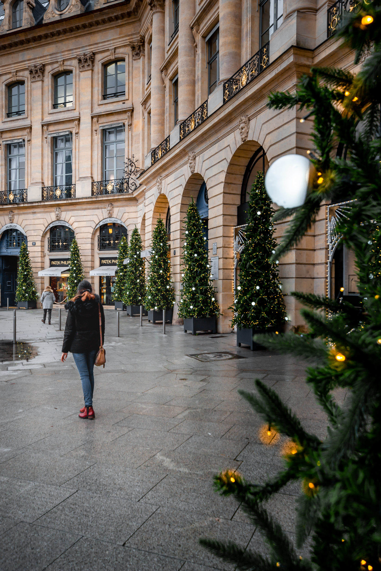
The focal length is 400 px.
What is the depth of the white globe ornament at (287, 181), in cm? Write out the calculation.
Endpoints: (290, 154), (290, 208)
Physical span ≈ 16.4 cm
Apparent span = 208 - 154 = 54 px
Distance from the camera = focal length · physical span / apparent span = 400 · 16.4 / 54 = 121.5 cm
